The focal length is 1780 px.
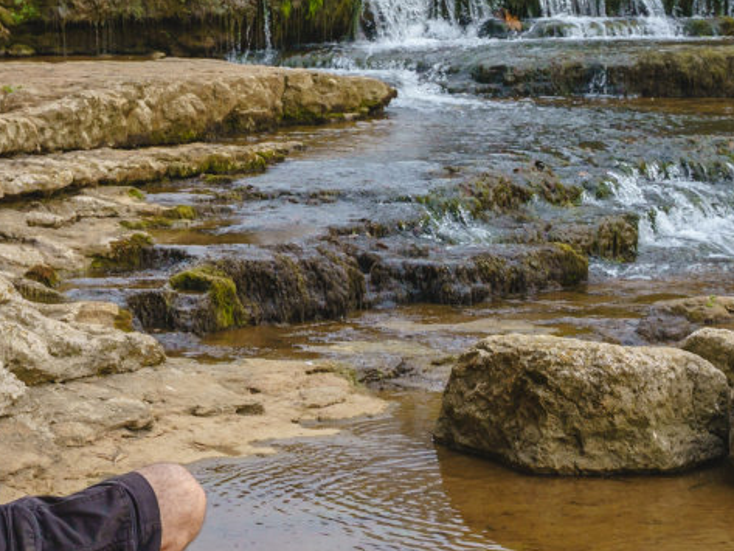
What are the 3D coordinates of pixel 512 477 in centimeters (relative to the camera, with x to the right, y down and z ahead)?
(41, 57, 512)

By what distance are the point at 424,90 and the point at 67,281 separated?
234 inches

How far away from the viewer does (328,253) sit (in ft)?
24.4

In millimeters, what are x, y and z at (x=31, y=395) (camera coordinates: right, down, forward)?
(-1039, 369, 5435)

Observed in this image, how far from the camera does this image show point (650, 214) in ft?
30.7

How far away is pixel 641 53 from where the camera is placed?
13195 millimetres

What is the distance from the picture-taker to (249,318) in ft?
23.2

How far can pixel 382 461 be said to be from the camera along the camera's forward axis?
17.2 ft

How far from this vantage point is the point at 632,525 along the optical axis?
4.71 meters

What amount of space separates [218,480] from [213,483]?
0.04 meters

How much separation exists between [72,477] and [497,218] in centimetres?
435

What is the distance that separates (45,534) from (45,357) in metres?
3.16

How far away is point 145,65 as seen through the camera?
10578mm

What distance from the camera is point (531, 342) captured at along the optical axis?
17.4 ft

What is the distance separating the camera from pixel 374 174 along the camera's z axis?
9234 mm

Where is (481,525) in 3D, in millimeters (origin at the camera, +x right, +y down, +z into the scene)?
(294, 652, 4695)
